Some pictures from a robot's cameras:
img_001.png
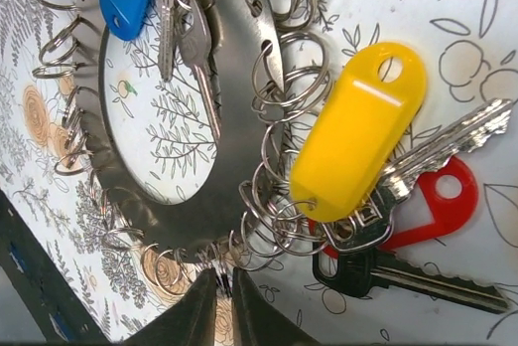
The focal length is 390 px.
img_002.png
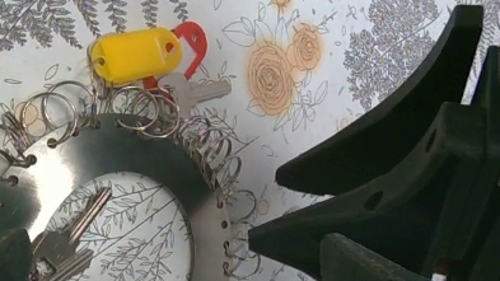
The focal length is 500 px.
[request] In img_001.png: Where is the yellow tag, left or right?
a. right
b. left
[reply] a
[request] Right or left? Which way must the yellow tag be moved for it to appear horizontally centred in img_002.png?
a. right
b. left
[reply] a
